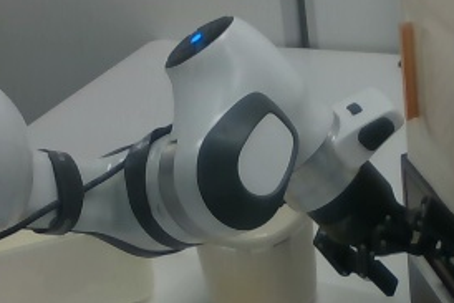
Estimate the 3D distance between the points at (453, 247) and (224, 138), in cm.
25.9
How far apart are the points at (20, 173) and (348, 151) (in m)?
0.32
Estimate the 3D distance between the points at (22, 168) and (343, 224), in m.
0.34
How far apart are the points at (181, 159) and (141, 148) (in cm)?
7.0
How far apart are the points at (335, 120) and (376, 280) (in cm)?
20.5
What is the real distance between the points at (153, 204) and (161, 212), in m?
0.01
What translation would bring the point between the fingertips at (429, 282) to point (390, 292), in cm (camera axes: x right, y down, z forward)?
-3.7, 1.0, 2.4
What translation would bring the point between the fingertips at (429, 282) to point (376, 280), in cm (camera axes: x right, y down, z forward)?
-5.1, -0.2, 1.2
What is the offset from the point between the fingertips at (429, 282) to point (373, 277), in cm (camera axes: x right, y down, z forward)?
-5.5, -0.5, 0.9
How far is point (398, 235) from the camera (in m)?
0.93
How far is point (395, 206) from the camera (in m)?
0.91
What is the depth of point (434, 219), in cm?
89.9
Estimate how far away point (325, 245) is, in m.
0.98
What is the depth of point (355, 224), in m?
0.90
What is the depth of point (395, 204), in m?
0.91
